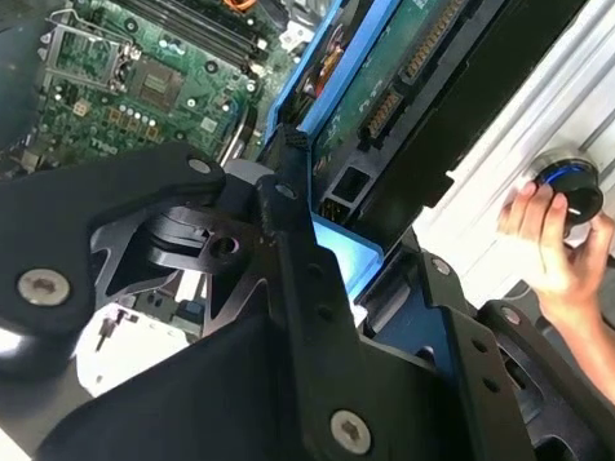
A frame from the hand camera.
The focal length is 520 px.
real distance pixel <251, 344> to pixel <226, 460> - 0.02 m
pixel <106, 186> depth value - 0.09 m
distance from camera to pixel <372, 111> - 0.12 m
